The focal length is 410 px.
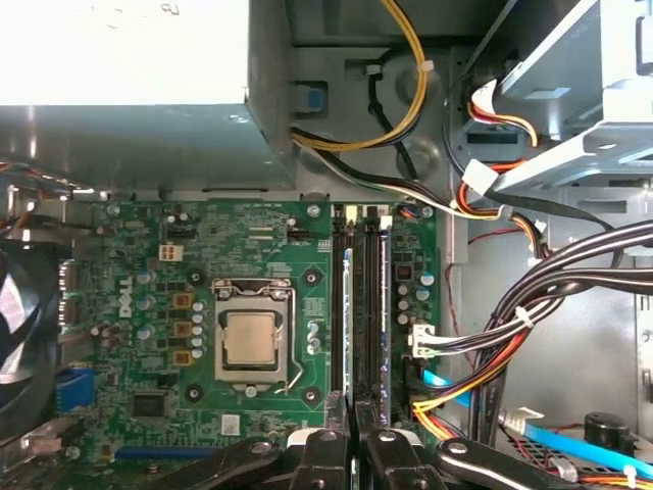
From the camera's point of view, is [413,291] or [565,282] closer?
[565,282]

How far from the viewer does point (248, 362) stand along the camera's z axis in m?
0.26

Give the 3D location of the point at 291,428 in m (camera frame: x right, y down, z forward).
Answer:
(-0.022, 0.114, 0.258)

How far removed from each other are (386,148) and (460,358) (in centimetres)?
14.9

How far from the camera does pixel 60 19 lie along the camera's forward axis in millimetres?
124

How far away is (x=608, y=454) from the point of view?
0.21 metres

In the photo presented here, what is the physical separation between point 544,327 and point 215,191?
24.3 centimetres

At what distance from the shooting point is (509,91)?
7.92 inches

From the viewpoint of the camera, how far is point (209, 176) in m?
0.23

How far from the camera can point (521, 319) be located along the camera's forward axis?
203 millimetres

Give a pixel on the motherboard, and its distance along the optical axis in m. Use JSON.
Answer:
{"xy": [184, 264], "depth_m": 0.264}

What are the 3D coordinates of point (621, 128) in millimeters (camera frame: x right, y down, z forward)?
(90, -37, 121)

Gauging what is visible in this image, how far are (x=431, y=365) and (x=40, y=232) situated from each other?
0.24 m

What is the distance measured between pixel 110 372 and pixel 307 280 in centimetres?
14.3

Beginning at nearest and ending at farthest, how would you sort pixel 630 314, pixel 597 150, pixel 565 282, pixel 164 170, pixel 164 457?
pixel 597 150, pixel 565 282, pixel 164 170, pixel 164 457, pixel 630 314

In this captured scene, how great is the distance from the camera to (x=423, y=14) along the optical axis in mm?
235

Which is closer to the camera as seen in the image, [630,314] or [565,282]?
[565,282]

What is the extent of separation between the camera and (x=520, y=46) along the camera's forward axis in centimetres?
18.3
